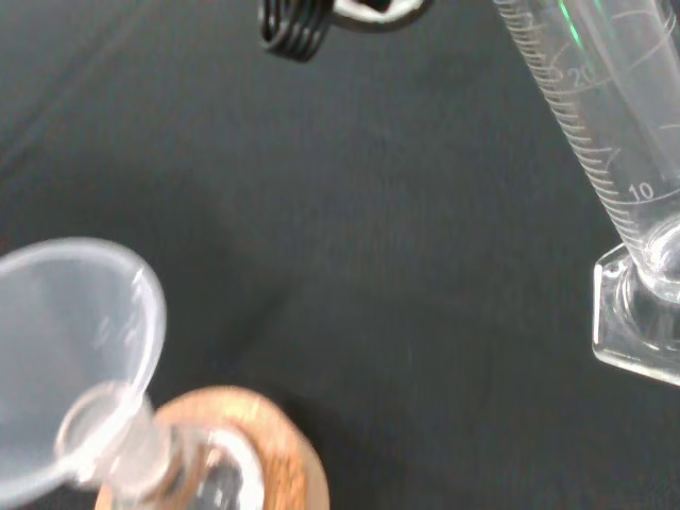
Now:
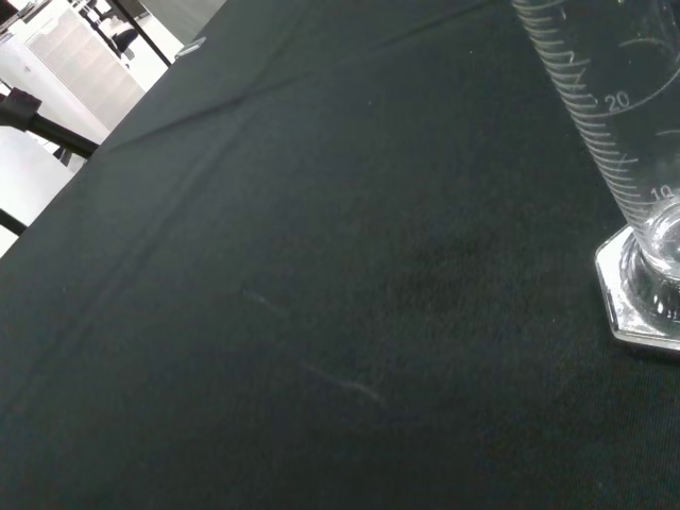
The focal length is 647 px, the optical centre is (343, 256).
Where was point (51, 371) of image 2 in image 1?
[85, 84]
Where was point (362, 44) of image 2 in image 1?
out of view
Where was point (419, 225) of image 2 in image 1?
[435, 34]
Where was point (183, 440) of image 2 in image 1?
[239, 149]
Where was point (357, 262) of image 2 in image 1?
[383, 51]
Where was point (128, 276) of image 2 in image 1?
[152, 19]
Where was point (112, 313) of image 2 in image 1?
[142, 48]
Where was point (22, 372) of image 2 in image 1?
[50, 80]
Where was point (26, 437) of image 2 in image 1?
[73, 130]
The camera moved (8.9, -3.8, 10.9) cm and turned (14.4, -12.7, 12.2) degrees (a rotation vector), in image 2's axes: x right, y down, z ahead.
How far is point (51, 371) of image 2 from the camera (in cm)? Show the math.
Match in image 1: (85, 84)
Lens distortion: small
With the camera's turn undone = (85, 84) rotated by (-14.4, 12.7, -12.2) degrees = (233, 294)
Disparity in x = 233 - 51 = 182 px
Pixels from centre = 233 - 343 = -110 px
Depth = (focal length * move right - pixels from centre * move ahead) / disparity = (647 * 8.9 - (-110) * 10.9) / 182 = (5758.3 - (-1199)) / 182 = 6957.3 / 182 = 38.2 cm
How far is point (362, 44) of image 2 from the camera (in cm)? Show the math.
Match in image 1: out of view, so can't triangulate
Depth by eye ≈ 46.3 cm
